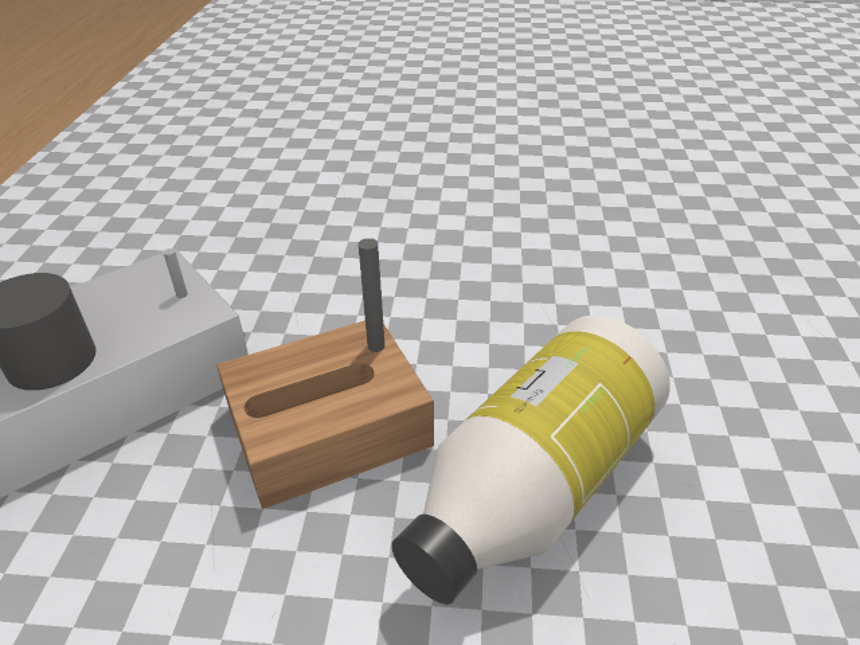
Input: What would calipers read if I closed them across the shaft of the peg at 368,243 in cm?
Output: 0.9
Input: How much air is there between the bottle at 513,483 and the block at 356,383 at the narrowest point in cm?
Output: 2.1
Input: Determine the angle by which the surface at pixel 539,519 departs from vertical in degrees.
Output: 22
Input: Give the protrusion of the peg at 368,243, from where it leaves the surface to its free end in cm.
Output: 6.0
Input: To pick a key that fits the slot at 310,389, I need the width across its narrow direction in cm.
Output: 1.5
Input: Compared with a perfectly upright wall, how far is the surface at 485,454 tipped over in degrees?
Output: 60
